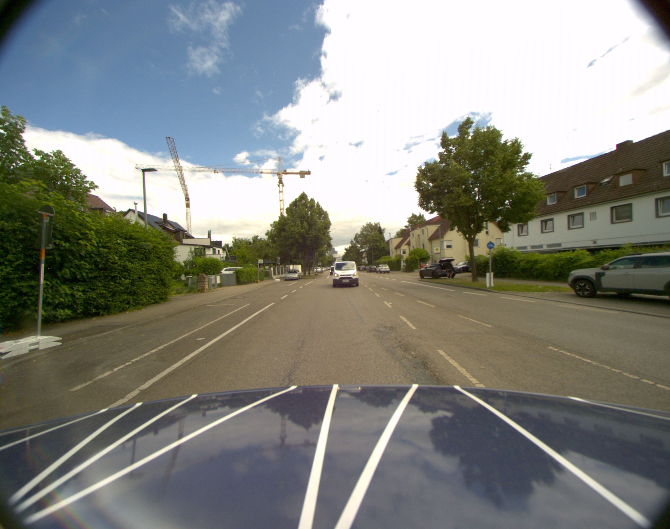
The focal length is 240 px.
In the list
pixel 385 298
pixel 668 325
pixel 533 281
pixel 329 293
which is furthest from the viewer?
pixel 533 281

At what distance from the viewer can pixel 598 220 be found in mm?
20698

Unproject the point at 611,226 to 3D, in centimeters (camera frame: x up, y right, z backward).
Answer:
(338, 2318, -1980)

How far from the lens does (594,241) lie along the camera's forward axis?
69.0ft

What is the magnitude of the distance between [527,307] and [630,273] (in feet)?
10.4

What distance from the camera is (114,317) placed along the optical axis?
808 centimetres

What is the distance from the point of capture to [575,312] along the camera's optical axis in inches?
302

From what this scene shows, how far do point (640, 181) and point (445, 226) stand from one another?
74.1 feet

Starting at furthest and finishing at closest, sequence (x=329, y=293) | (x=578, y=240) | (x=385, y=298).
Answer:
(x=578, y=240), (x=329, y=293), (x=385, y=298)

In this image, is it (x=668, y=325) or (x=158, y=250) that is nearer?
(x=668, y=325)

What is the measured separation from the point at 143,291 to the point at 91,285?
2043 millimetres

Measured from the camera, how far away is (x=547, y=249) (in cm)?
2501

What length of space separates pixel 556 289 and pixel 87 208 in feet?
67.3

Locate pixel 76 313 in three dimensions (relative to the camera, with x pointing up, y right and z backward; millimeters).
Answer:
(-1423, -7919, -7184)

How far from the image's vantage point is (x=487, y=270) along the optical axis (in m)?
21.3

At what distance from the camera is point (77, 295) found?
685cm

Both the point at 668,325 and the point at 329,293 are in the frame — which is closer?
the point at 668,325

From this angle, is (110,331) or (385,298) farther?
(385,298)

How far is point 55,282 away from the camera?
21.4ft

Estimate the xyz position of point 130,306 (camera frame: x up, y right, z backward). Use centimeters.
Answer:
(-148, -779, -889)

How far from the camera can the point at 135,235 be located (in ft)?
32.5

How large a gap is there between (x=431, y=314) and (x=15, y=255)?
11070 millimetres

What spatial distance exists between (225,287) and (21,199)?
1515 cm
